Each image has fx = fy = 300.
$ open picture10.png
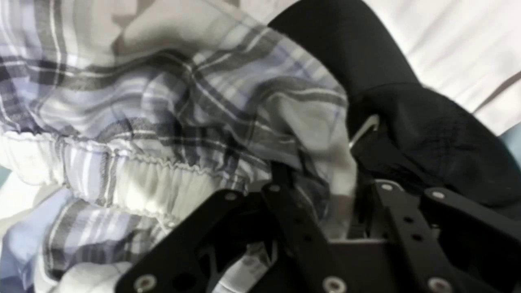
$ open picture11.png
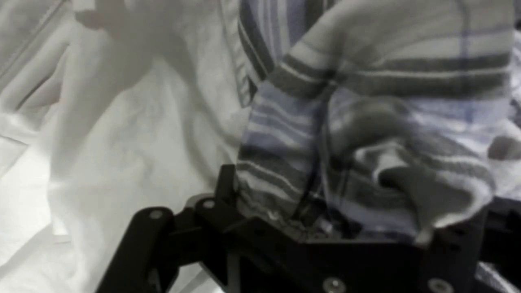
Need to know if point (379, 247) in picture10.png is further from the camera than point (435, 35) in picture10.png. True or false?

false

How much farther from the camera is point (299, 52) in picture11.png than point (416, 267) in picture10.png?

55 mm

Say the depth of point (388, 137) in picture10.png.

226 mm

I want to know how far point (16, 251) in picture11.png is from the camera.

216 mm

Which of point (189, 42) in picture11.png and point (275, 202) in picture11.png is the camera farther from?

point (189, 42) in picture11.png

